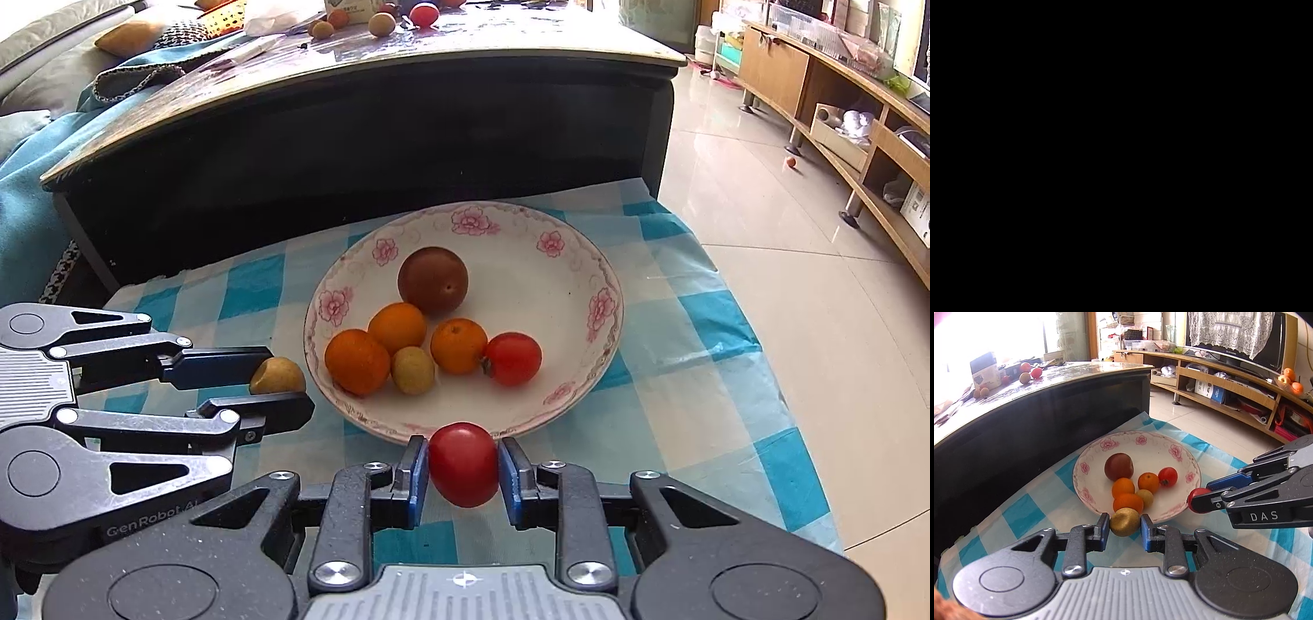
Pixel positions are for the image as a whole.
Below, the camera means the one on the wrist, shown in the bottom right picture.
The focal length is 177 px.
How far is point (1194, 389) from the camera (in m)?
1.11
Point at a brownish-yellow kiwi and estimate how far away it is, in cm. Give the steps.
Pixel: (1124, 522)
Edge pixels: (1124, 507), (1124, 536)
Size in the image = 536 - 507 = 29 px
Physical size ~ 2.4 cm
Distance from the camera = focal length * physical size / size in the image = 177 * 2.4 / 29 = 14.6 cm
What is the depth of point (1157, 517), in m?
0.20
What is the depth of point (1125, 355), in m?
1.39
